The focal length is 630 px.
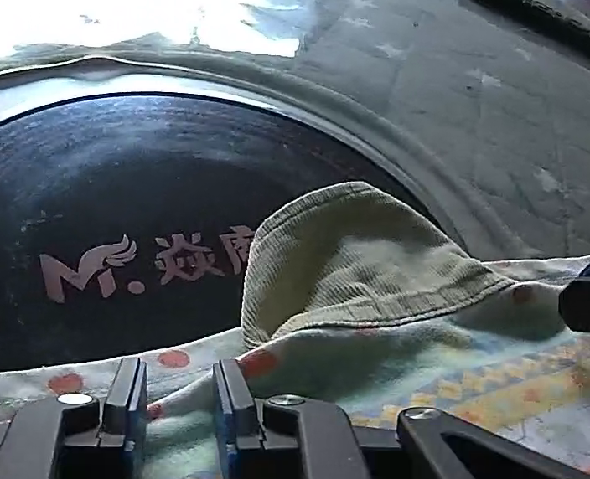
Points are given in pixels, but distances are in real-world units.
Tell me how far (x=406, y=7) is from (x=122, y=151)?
1.103 ft

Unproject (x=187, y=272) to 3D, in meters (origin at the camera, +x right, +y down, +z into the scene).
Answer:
(-0.039, 0.012, 0.225)

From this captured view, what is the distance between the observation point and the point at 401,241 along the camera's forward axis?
0.24 metres

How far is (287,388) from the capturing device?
0.557 feet

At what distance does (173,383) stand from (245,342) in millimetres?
29

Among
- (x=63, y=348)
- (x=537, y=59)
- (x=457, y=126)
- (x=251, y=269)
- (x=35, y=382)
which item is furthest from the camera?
(x=537, y=59)

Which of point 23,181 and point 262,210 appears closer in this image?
point 23,181

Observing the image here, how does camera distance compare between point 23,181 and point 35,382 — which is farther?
point 23,181

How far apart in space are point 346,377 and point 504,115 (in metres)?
0.27

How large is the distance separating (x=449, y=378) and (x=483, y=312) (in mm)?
44

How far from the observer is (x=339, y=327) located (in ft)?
0.61

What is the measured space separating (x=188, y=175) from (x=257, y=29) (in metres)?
0.17

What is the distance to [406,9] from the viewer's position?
19.72 inches

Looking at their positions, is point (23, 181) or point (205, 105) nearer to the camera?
point (23, 181)

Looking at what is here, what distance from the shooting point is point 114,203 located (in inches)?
9.52

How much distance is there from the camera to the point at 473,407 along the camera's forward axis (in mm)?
177

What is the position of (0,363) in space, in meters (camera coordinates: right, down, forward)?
(-0.090, 0.039, 0.174)

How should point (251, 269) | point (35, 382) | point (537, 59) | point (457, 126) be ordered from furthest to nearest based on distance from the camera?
point (537, 59)
point (457, 126)
point (251, 269)
point (35, 382)

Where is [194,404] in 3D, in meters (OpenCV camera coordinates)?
(-0.026, 0.045, 0.164)

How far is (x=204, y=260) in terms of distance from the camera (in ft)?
0.76

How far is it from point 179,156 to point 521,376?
0.17 metres

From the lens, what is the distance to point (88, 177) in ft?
0.82

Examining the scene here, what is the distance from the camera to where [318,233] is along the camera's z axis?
0.749 ft
